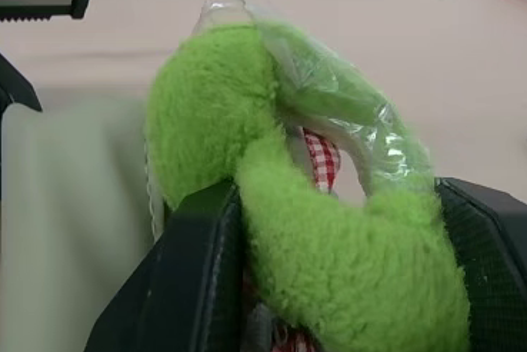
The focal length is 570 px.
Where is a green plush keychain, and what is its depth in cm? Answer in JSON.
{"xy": [367, 275], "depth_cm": 7.2}
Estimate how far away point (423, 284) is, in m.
0.072
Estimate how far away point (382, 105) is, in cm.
9.8
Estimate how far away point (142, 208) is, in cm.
11.1
